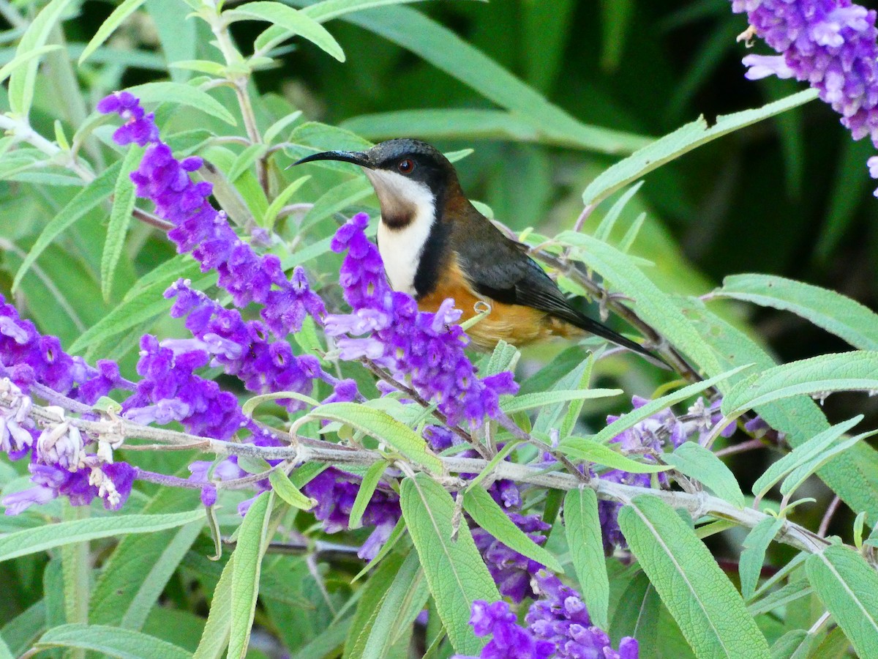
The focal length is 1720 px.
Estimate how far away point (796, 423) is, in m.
0.518
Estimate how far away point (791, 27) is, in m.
0.439
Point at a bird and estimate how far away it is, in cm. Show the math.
Pixel: (462, 251)
Endpoints: (325, 151), (664, 367)
Size in the image = sqrt((664 - 325)^2 + (367 - 151)^2) = 402 px
Actual size: about 16.0 cm
Depth = focal length * actual size / size in the image = 1720 * 16.0 / 402 = 68.5 cm
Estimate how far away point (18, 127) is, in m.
0.529
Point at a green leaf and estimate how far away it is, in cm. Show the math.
Pixel: (682, 146)
Endpoints: (582, 193), (812, 89)
Size in the image = sqrt((812 - 582)^2 + (193 - 89)^2) = 252 px
Actual size: about 7.8 cm
Depth = focal length * actual size / size in the image = 1720 * 7.8 / 252 = 53.2 cm
